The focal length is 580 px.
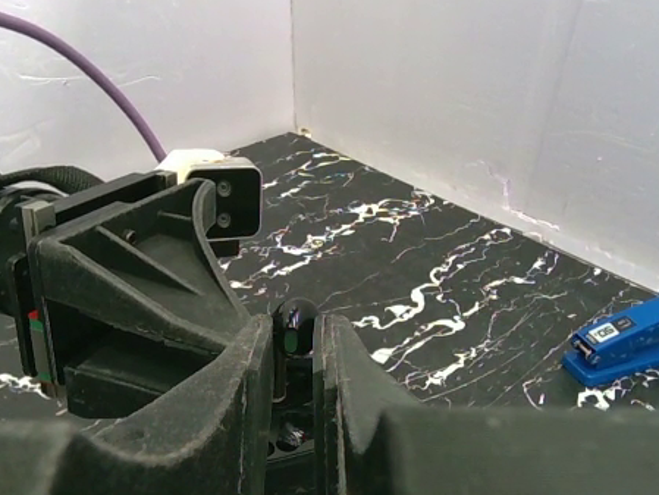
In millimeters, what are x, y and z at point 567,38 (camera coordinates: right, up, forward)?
(232, 203, 564)

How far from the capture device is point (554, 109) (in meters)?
0.60

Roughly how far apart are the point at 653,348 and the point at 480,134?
1.021 ft

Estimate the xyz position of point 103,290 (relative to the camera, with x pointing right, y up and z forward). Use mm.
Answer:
(-75, -14, 190)

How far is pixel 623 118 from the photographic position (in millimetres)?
550

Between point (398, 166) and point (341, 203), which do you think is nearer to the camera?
point (341, 203)

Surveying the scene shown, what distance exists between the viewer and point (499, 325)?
0.50 metres

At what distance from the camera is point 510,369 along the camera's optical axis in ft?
1.48

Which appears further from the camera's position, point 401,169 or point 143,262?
point 401,169

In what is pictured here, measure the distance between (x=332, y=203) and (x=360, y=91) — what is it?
0.631ft

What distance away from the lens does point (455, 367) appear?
0.45 metres

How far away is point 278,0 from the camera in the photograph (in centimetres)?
80.2

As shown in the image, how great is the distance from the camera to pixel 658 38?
50.6 cm

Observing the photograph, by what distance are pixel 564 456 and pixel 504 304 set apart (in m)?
0.51

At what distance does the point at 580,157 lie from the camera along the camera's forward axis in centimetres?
59.2

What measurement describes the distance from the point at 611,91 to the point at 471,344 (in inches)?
11.13
